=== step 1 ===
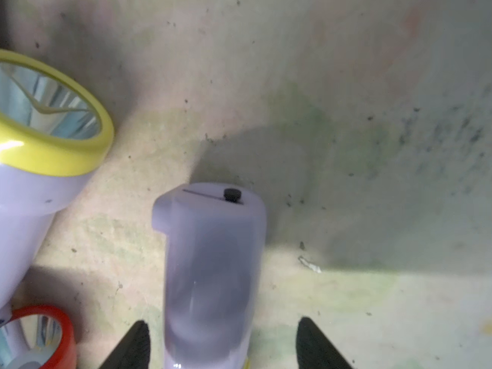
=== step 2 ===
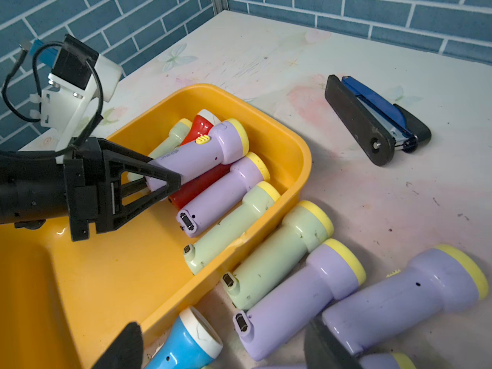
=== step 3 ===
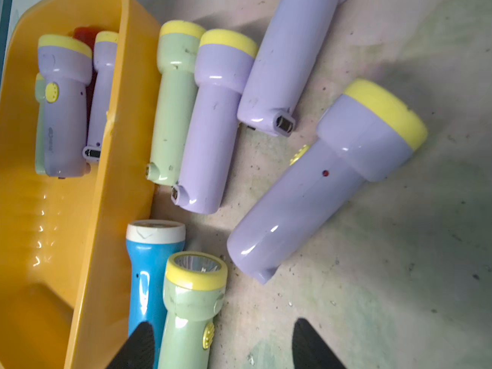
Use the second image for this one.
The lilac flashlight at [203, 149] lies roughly 223mm from the fingertips.
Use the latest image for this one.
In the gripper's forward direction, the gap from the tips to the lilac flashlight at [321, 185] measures 61mm.
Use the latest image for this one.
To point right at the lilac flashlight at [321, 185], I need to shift 56mm right and 26mm up.
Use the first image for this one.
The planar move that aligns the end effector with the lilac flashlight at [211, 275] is 2mm left and 28mm up.
